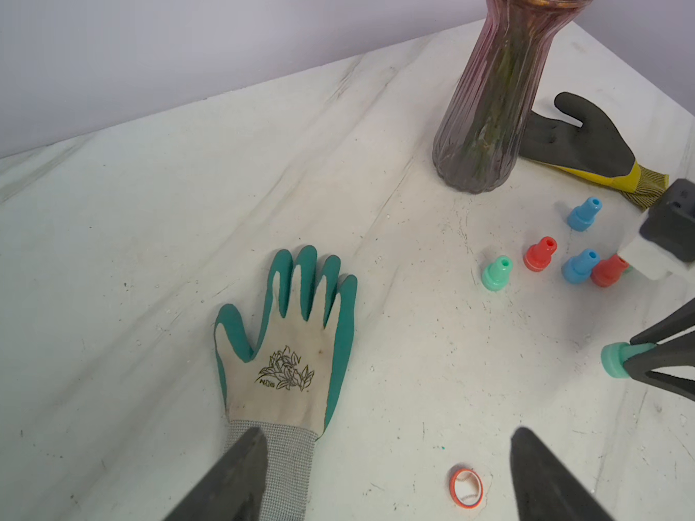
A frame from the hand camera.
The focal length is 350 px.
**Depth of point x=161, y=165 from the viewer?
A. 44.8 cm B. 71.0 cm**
A. 44.8 cm

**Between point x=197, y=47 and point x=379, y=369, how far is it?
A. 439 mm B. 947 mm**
A. 439 mm

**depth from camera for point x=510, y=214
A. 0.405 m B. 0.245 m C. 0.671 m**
A. 0.405 m

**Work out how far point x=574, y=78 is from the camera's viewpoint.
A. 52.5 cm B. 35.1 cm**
A. 52.5 cm

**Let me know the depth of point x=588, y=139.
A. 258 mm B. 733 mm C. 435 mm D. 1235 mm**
C. 435 mm

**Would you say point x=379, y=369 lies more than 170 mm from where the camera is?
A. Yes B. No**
A. Yes

